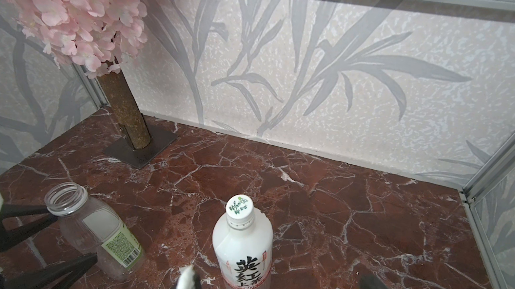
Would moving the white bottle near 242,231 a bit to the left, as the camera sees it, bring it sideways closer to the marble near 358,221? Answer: no
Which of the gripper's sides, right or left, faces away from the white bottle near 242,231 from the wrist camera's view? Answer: right
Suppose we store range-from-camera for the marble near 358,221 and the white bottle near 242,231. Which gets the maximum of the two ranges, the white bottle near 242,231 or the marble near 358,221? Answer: the marble
